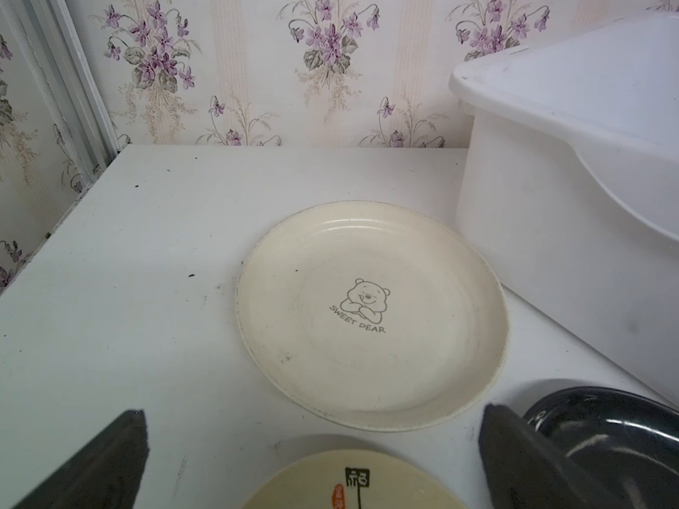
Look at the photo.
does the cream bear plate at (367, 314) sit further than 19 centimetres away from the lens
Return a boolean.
true
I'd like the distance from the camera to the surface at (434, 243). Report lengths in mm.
I'd estimate 317 millimetres.
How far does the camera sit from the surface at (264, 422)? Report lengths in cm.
I'd say 22.0 centimetres.
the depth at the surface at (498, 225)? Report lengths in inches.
Close to 10.7 inches.
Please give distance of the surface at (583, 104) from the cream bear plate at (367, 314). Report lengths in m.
My estimate is 0.349 metres.
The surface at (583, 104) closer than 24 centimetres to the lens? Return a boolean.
false
